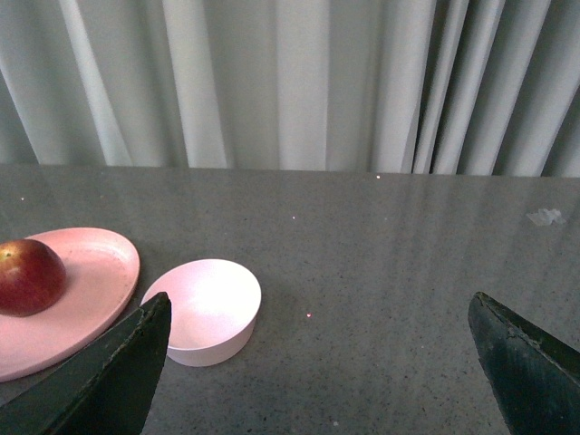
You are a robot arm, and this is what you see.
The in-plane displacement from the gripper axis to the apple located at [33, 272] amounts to 29.6 cm left and 17.9 cm down.
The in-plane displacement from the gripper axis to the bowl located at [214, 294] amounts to 10.0 cm left and 22.2 cm down.
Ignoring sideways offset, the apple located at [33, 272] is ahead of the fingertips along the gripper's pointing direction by 24.0 cm.
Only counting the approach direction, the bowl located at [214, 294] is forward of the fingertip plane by 25.4 cm.
